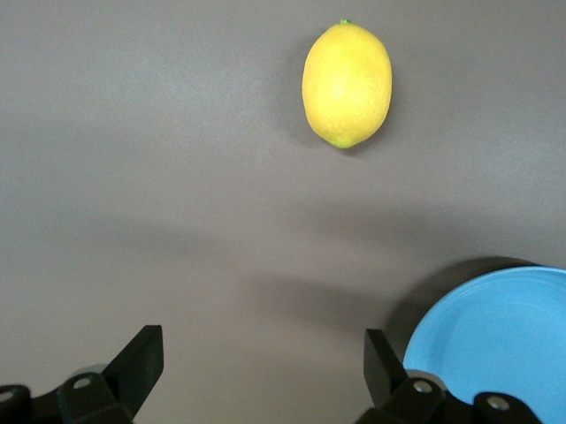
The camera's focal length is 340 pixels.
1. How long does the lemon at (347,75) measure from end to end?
82 millimetres
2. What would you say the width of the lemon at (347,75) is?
58 millimetres
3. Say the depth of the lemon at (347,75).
211 millimetres
